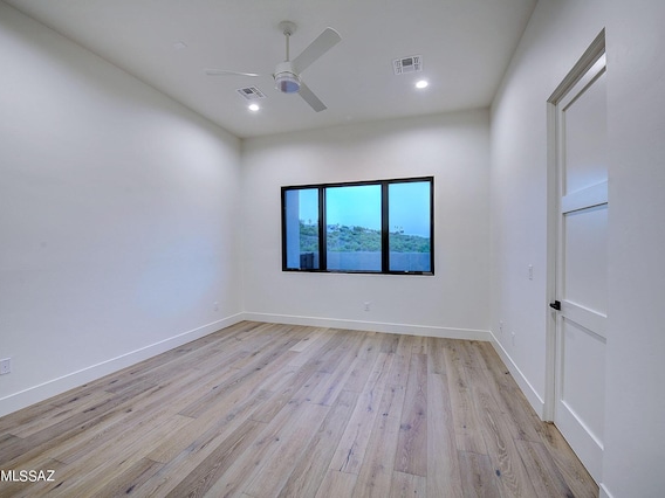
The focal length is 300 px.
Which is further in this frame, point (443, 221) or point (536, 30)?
point (443, 221)

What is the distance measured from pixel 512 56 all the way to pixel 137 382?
465 centimetres

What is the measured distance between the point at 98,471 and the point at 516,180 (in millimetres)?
3708

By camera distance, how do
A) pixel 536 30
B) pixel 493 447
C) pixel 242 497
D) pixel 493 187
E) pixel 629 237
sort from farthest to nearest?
pixel 493 187 > pixel 536 30 > pixel 493 447 > pixel 242 497 > pixel 629 237

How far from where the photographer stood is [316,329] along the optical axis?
4.50 m

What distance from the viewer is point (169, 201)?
362 centimetres

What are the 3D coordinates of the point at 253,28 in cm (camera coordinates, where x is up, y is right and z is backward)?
(181, -65, -244)

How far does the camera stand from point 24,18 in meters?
2.29

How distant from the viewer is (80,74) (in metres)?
2.68

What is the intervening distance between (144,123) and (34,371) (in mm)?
2574

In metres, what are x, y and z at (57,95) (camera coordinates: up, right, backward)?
(1.32, -2.35, -2.53)

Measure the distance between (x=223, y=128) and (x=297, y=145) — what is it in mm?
1158

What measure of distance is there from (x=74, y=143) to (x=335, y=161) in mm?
3044

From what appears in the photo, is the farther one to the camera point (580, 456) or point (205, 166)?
point (205, 166)

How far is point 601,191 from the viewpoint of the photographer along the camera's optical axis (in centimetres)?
153

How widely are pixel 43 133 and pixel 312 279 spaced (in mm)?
3373

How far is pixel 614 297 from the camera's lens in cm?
134

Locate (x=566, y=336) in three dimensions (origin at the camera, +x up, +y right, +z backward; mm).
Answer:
(-568, 1521, -1968)

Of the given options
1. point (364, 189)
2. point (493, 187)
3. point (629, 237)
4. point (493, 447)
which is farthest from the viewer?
point (364, 189)

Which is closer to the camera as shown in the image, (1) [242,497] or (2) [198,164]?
(1) [242,497]

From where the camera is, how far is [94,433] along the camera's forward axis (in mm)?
2005

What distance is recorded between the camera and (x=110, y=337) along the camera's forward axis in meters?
2.93

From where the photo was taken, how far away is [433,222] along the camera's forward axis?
13.6 feet
